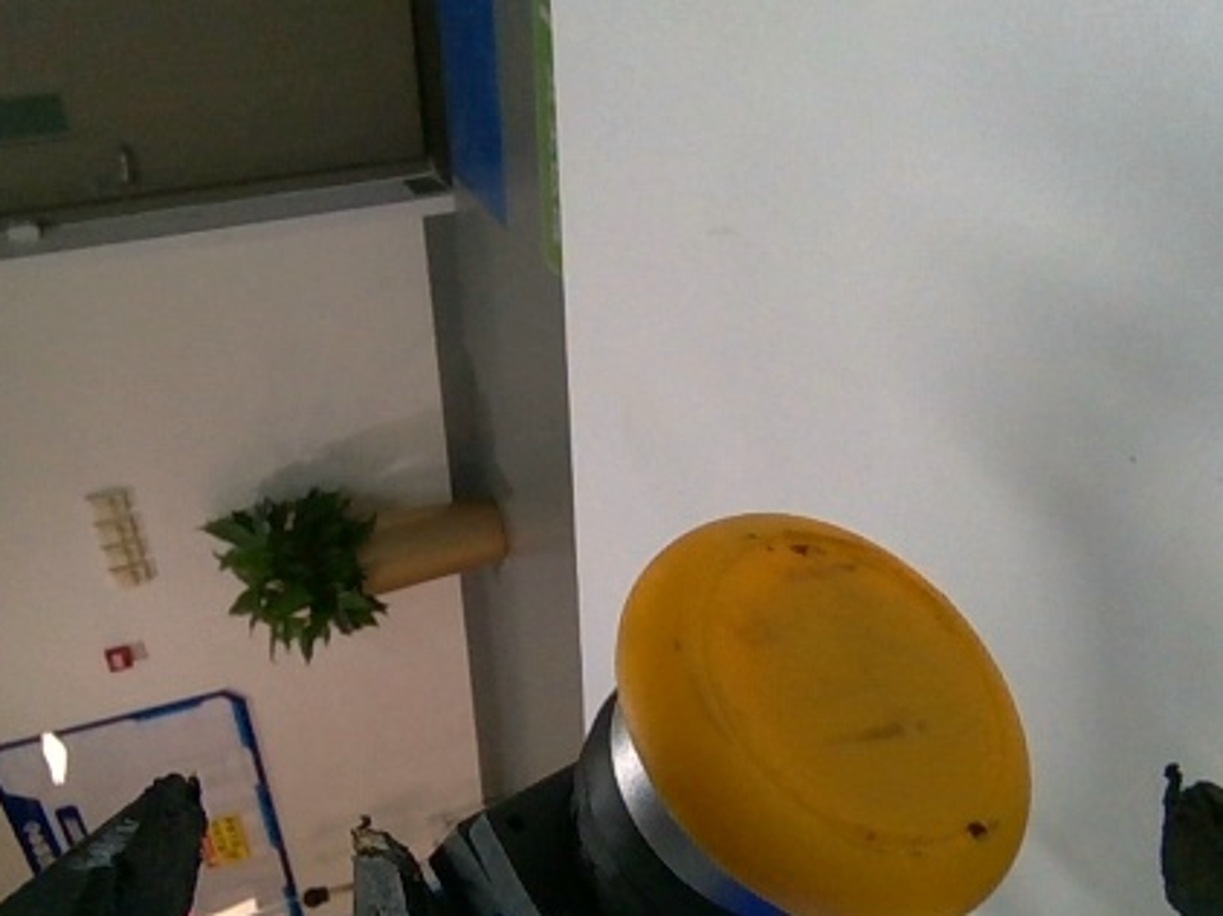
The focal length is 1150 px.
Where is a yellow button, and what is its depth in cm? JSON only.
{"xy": [824, 723], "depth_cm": 8.8}
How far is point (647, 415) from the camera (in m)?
0.382
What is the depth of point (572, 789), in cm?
12.0
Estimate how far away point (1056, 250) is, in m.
0.188
